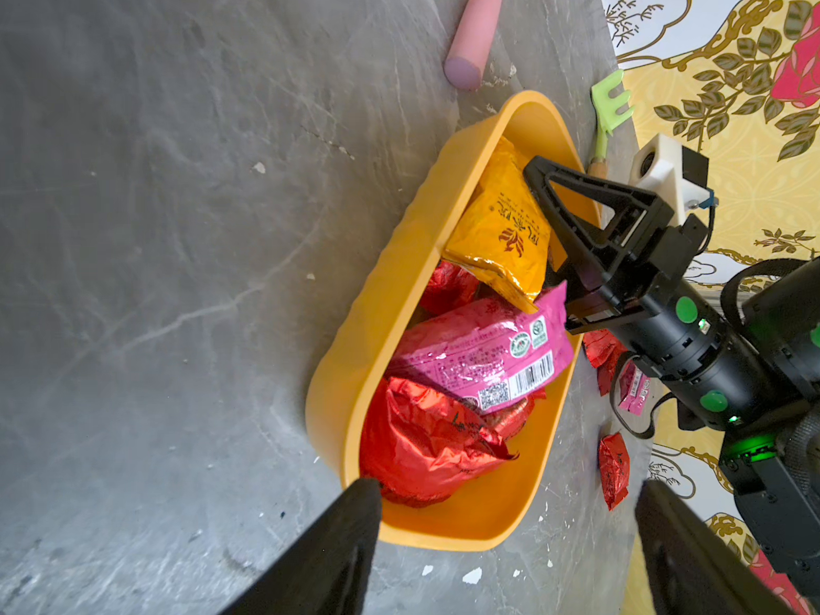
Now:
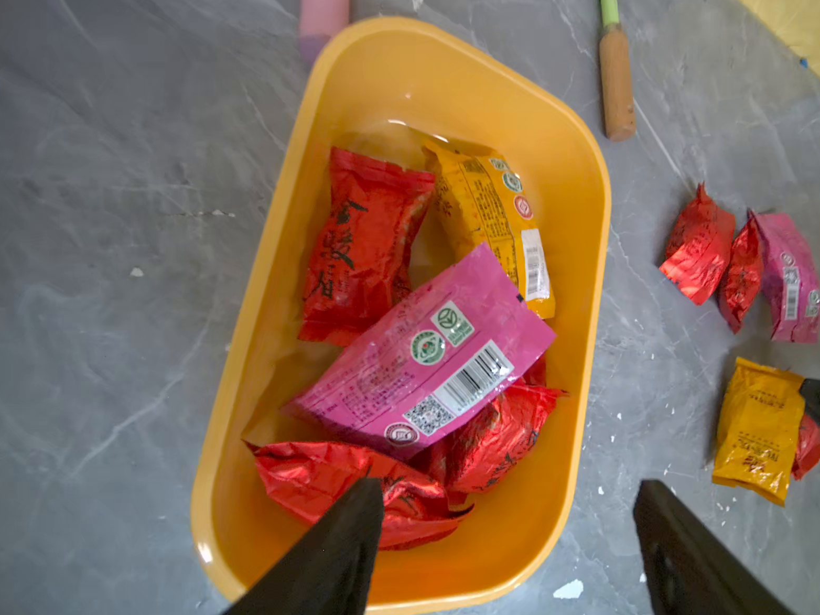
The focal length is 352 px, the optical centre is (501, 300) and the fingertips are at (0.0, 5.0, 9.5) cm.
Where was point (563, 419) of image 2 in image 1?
[539, 421]
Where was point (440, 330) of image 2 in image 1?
[531, 335]
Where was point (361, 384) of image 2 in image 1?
[462, 359]
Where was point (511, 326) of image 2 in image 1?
[561, 344]
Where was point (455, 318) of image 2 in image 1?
[541, 328]
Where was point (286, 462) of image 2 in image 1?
[398, 400]
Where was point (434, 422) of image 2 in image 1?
[494, 400]
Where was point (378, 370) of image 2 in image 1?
[477, 352]
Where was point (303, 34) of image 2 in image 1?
[461, 55]
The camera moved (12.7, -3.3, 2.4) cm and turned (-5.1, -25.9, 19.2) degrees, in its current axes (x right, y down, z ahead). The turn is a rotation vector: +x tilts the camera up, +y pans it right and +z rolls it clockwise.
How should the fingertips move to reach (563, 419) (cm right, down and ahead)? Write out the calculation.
Match in image 1: (539, 421)
Lens distortion: small
Without the rotation = (539, 421) rotated by (5.1, 25.9, -19.2) degrees = (757, 355)
Disparity in x = 757 - 563 = 194 px
Pixels from centre = 757 - 501 = 256 px
Depth = (focal length * move right - pixels from centre * move ahead) / disparity = (352 * 12.7 - 256 * 2.4) / 194 = (4470.4 - 614.4) / 194 = 3856 / 194 = 19.9 cm
Right of the camera ~ 3.5 cm
Down from the camera ~ 6.3 cm
From the fingertips = (right, down, depth) - fingertips = (3.5, 6.3, 19.9) - (0.0, 5.0, 9.5) = (3.5, 1.3, 10.4) cm
Would closing now pinch that exact spot? no
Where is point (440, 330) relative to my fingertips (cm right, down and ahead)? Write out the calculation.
Match in image 1: (531, 335)
Lens distortion: small
Without the rotation = (531, 335) rotated by (5.1, 25.9, -19.2) degrees = (713, 263)
Disparity in x = 713 - 440 = 273 px
Pixels from centre = 713 - 501 = 212 px
Depth = (focal length * move right - pixels from centre * move ahead) / disparity = (352 * 12.7 - 212 * 2.4) / 273 = (4470.4 - 508.8) / 273 = 3961.6 / 273 = 14.5 cm
Right of the camera = (x - centre x) * depth / focal length = (440 - 501) * 14.5 / 352 = -2.5 cm
Down from the camera = (y - centre y) * depth / focal length = (330 - 300) * 14.5 / 352 = 1.2 cm
From the fingertips = (right, down, depth) - fingertips = (-2.5, 1.2, 14.5) - (0.0, 5.0, 9.5) = (-2.5, -3.8, 5.0) cm
Would closing now pinch that exact spot? no
